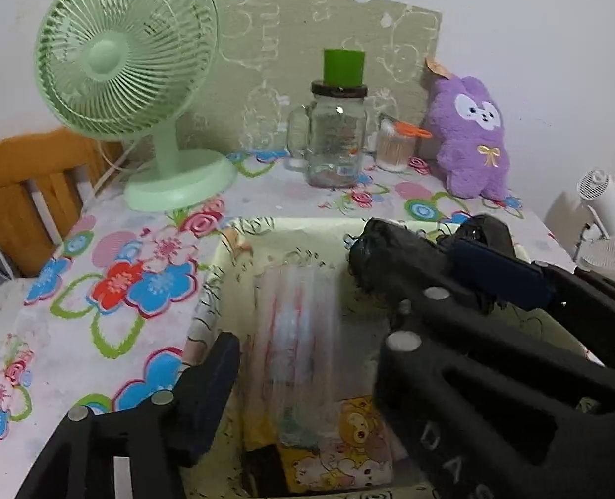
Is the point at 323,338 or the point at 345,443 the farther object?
the point at 323,338

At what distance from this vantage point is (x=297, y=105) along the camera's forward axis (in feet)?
1.551

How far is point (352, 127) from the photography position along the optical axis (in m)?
0.368

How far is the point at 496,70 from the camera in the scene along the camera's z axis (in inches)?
16.54

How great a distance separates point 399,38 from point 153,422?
552 mm

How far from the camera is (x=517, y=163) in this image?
546mm

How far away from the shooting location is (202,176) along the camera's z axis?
1.296 ft

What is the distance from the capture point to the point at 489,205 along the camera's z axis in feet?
1.350

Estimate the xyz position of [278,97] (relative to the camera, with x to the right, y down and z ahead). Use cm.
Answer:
(-4.8, -25.4, 46.2)

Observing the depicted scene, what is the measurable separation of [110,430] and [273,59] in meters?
0.506

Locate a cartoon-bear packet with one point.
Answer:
(349,444)

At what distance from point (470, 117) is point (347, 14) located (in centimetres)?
25.2

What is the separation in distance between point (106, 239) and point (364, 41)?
0.478 m

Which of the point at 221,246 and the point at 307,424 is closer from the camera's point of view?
the point at 307,424

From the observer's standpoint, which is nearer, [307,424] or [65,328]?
[307,424]

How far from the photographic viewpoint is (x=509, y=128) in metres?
0.497

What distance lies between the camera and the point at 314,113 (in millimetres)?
361

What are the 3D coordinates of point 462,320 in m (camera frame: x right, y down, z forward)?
(0.038, 0.017, 0.066)
